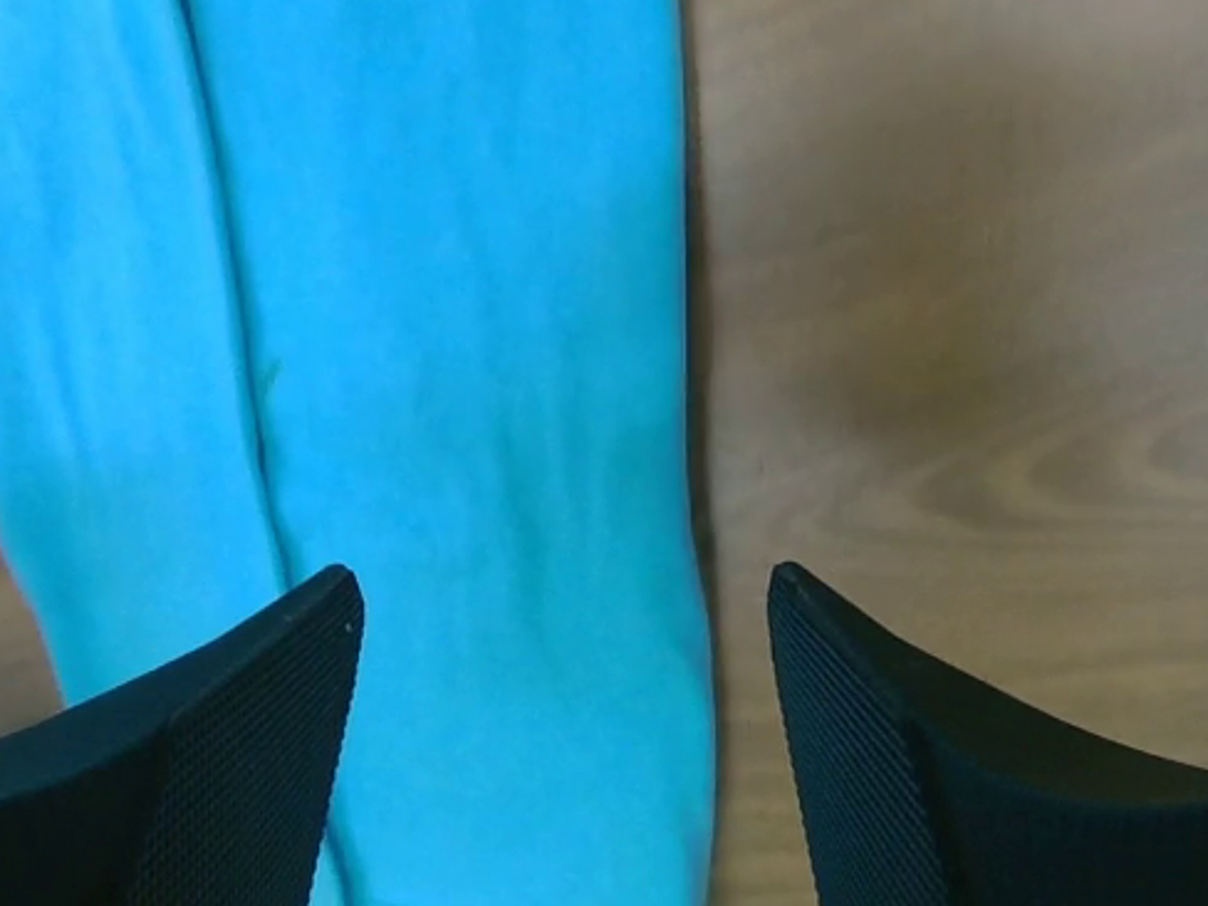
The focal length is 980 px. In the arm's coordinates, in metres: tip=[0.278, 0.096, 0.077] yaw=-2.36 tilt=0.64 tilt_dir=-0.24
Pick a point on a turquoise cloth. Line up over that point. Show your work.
Turquoise cloth: pixel (290, 157)
Where the gripper would land: (674, 462)
Gap right in the picture ≈ -0.084 m
Gap up in the picture ≈ 0.060 m
Picture right, in the arm's axes = (cos(yaw), sin(yaw)) = (cos(-2.36), sin(-2.36)) = (-0.710, -0.704)
Picture up, in the arm's axes = (-sin(yaw), cos(yaw)) = (0.704, -0.710)
Move = gap right × picture right + gap up × picture up = -0.084 × (-0.710, -0.704) + 0.060 × (0.704, -0.710) = (0.102, 0.017) m
Target = tip + move = (0.278, 0.096) + (0.102, 0.017) = (0.380, 0.113) m
Distance to move = √(0.102² + 0.017²) = 0.103 m
Lined up before moving (within 0.02 m)? 0.103 ≥ 0.02, so no
